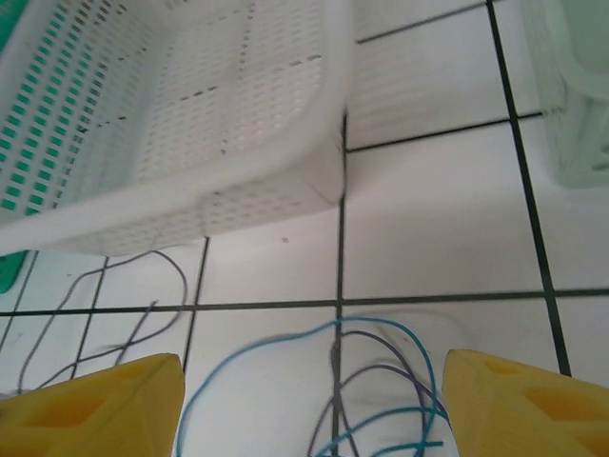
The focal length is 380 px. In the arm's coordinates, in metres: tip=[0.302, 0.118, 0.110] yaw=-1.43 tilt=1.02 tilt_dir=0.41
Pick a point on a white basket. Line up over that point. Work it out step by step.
White basket: at (167, 123)
Going straight down, the gripper lands at: (400, 401)
Offset right in the picture ≈ -0.175 m
Offset up in the picture ≈ 0.235 m
Picture right, in the arm's axes = (cos(yaw), sin(yaw)) = (cos(-1.43), sin(-1.43)) = (0.140, -0.990)
Picture up, in the arm's axes = (-sin(yaw), cos(yaw)) = (0.990, 0.140)
Move = offset right * picture right + offset up * picture up = -0.175 * (0.140, -0.990) + 0.235 * (0.990, 0.140) = (0.208, 0.206) m
Goal = tip + move = (0.302, 0.118) + (0.208, 0.206) = (0.510, 0.324) m
Length of the move = sqrt(0.208^2 + 0.206^2) = 0.293 m
Lined up to begin with (within 0.02 m)? 0.293 >= 0.02, so no
